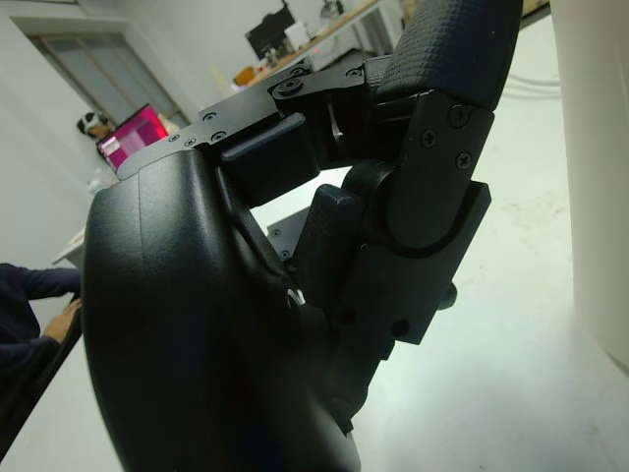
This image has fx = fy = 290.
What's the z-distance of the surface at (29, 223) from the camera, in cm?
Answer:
174.8 cm
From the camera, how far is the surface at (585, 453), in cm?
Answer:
11.4 cm
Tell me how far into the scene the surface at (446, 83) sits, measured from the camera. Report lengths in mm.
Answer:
61 mm
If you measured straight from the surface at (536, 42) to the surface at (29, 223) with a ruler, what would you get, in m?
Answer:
2.427 m
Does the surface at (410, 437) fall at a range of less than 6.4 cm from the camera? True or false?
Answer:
false
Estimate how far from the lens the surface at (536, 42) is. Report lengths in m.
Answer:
0.399 m
